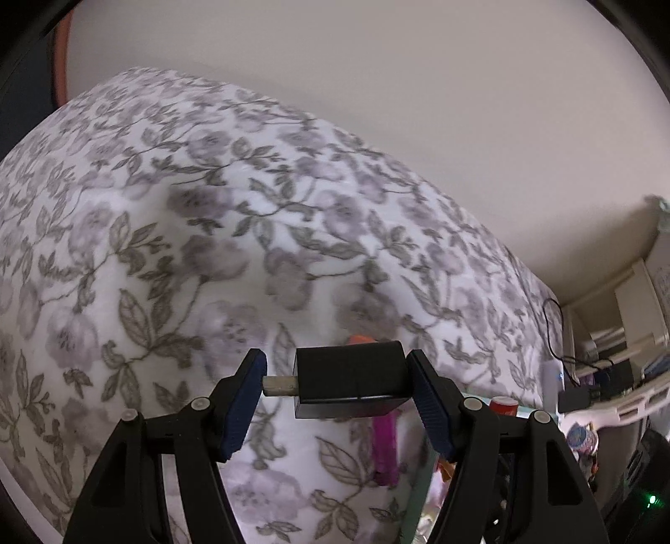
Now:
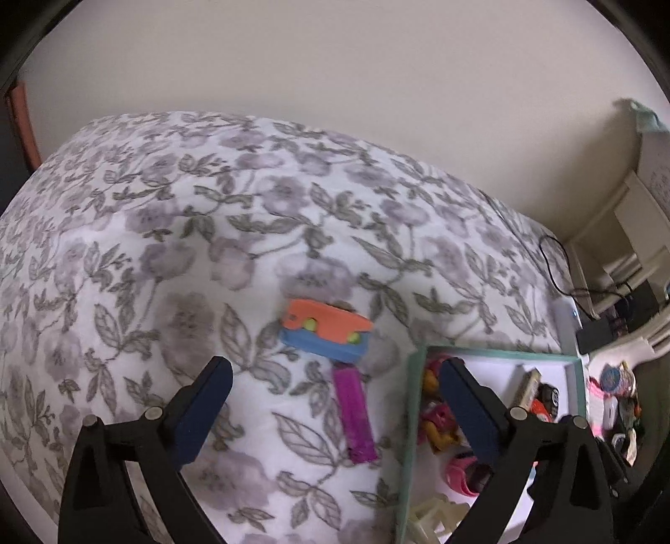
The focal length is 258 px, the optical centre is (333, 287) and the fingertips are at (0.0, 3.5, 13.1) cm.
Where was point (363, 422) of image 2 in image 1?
[392, 450]
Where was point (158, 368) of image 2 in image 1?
[199, 380]
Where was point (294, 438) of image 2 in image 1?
[331, 460]
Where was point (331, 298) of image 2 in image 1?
[379, 335]
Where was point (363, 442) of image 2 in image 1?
[390, 468]
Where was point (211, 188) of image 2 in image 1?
[268, 187]
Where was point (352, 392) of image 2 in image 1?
[387, 423]
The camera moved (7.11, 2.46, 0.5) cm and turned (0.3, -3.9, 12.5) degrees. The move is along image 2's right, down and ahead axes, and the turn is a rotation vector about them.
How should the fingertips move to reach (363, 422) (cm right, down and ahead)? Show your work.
In image 1: (392, 450)
Lens distortion: too large to triangulate
Estimated depth ~ 17.7 cm
Right of the camera ~ 2.2 cm
Down from the camera ~ 10.3 cm
From the fingertips = (right, down, depth) - fingertips = (2.2, 10.3, 17.7) - (0.0, 3.5, 13.1) = (2.2, 6.8, 4.6) cm
Between the fingers? no
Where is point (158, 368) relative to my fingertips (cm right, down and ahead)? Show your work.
In image 1: (199, 380)
Lens distortion: too large to triangulate
Estimated depth ~ 17.0 cm
Right of the camera ~ -14.5 cm
Down from the camera ~ 6.6 cm
From the fingertips = (right, down, depth) - fingertips = (-14.5, 6.6, 17.0) - (0.0, 3.5, 13.1) = (-14.5, 3.1, 3.9) cm
Between the fingers? no
